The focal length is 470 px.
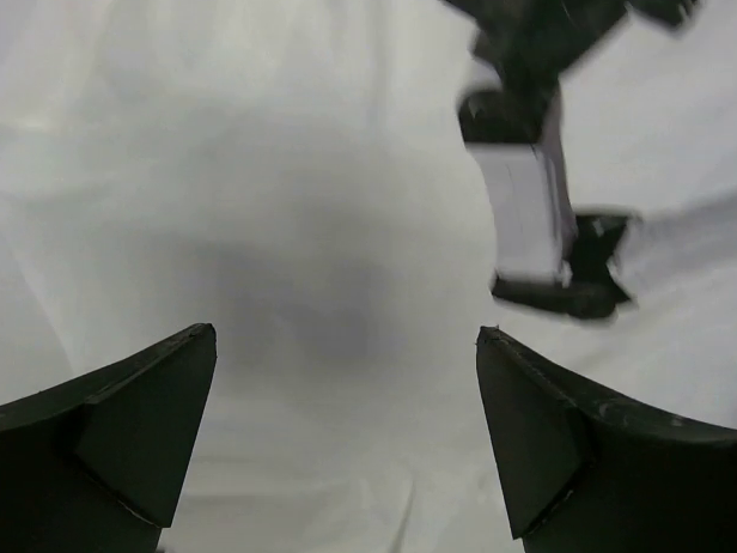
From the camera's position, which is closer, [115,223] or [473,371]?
[115,223]

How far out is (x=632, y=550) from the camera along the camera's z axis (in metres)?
0.068

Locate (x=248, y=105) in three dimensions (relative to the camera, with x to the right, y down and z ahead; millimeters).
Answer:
(-51, -73, 200)

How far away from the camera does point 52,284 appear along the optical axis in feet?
0.742

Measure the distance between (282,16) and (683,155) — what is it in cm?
19.2

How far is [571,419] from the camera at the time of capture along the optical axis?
0.082 m

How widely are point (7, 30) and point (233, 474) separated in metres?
0.247

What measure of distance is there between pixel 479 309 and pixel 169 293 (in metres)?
0.158

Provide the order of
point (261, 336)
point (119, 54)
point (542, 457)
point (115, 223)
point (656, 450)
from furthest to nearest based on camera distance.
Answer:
point (261, 336)
point (115, 223)
point (119, 54)
point (542, 457)
point (656, 450)

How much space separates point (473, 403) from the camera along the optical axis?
0.272 m

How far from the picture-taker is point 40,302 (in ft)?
0.752

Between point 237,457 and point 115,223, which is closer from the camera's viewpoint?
point 115,223

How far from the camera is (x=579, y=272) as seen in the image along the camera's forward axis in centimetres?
24.3

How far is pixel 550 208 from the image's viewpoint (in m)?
0.228

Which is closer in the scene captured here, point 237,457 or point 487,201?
point 487,201

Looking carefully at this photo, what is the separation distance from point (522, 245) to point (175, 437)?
0.181 m

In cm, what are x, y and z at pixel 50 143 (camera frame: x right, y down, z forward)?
(-13.8, -5.8, 20.1)

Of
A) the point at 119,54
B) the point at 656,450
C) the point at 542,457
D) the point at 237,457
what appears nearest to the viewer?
the point at 656,450

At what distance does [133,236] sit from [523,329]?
0.203 metres

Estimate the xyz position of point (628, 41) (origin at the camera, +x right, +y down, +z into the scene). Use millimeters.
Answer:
(111, -100, 201)

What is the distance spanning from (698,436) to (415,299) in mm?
181

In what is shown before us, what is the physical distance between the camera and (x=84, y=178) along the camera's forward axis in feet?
0.682

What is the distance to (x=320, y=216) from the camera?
0.727ft
